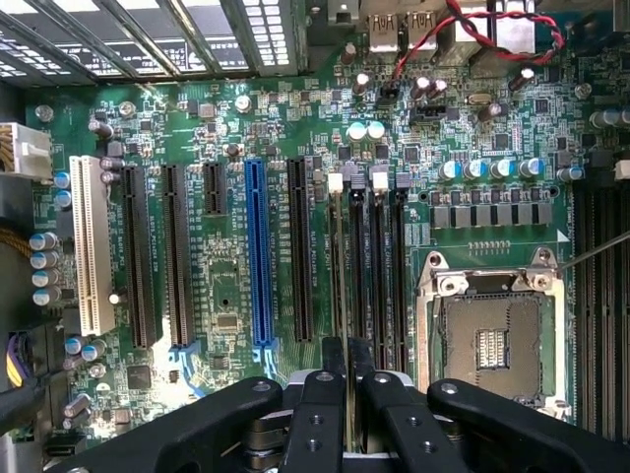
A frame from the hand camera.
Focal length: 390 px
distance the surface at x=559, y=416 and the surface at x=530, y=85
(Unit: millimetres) 171 millimetres
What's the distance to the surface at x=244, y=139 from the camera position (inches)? 7.7 inches
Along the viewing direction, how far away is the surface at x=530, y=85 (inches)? 7.7 inches
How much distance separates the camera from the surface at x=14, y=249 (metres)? 0.191 metres
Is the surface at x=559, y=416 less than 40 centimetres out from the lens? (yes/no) yes
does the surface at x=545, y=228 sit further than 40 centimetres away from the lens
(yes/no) no
